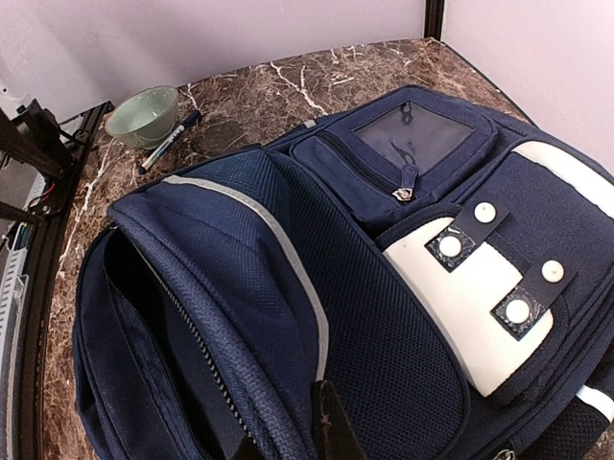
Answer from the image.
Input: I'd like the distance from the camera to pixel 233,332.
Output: From the viewpoint of this photo, pixel 233,332 is 3 inches away.
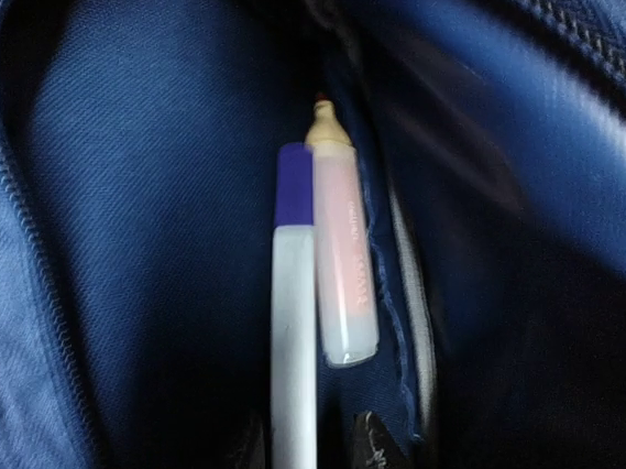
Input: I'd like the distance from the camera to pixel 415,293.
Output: From the viewpoint of this photo, pixel 415,293 is 5 inches away.
